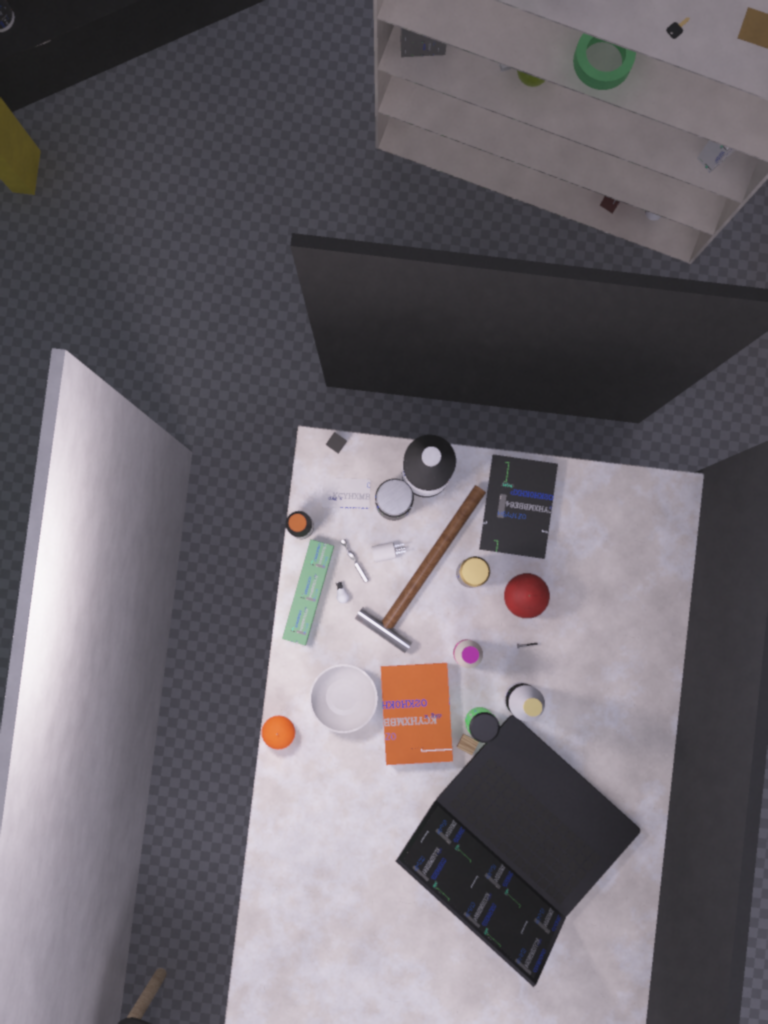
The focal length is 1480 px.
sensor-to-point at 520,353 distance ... 9.4 ft
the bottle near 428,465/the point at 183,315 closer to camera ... The bottle near 428,465
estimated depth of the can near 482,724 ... 8.3 ft
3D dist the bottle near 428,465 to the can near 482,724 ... 1.5 ft
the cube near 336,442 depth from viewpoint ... 8.7 ft
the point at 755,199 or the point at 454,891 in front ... The point at 454,891
